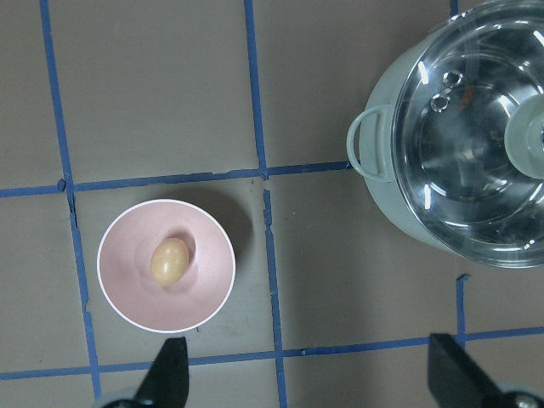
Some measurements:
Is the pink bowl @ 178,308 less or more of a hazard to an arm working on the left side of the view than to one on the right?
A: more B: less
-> A: more
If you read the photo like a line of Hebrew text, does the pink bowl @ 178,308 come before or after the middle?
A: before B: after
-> B: after
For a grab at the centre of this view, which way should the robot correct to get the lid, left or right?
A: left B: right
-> B: right
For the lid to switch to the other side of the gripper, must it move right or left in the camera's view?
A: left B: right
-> A: left
